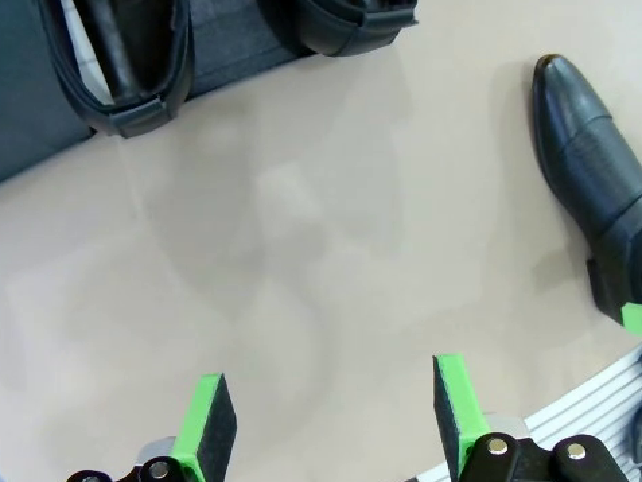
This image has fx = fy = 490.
Q: Would you say the shoes seen at (116, 14) lies more than 91 mm from where the camera is? Answer yes or no.
A: yes
Q: Would you say the point at (32, 383) lies more than 200 mm from where the camera is? Answer yes or no.
A: yes
Q: Would you say the point at (506, 314) lies more than 800 mm from where the camera is? Answer yes or no.
A: no
Q: Would you say the point at (216, 331) lies more than 800 mm from where the camera is? Answer yes or no.
A: no
Q: Would you say the point at (2, 59) lies more than 370 mm from where the camera is? Answer yes or no.
A: no
Q: Would you say the point at (494, 373) lies more than 200 mm from where the camera is? Answer yes or no.
A: yes
Q: Depth estimate for the point at (49, 415), please.
A: 357 mm
